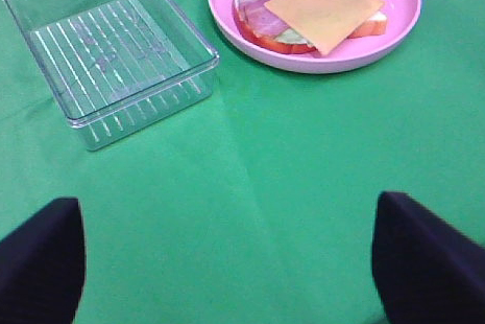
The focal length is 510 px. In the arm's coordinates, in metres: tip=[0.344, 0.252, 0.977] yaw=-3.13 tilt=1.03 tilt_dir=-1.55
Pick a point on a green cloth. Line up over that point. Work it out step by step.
Green cloth: pixel (229, 214)
Going straight down, the gripper lands: below the image
Gap right in the image ≈ 0.004 m
Gap up in the image ≈ 0.122 m
Image right, in the arm's axes = (cos(yaw), sin(yaw)) = (cos(-3.13), sin(-3.13)) = (-1.000, -0.012)
Image up, in the arm's axes = (-sin(yaw), cos(yaw)) = (0.012, -1.000)
Move = gap right × image right + gap up × image up = 0.004 × (-1.000, -0.012) + 0.122 × (0.012, -1.000) = (-0.003, -0.122) m
Goal = tip + move = (0.344, 0.252) + (-0.003, -0.122) = (0.341, 0.130) m
Distance to move = √((-0.003)² + (-0.122)²) = 0.122 m
Lined up already (within 0.02 m)? 0.122 ≥ 0.02, so no
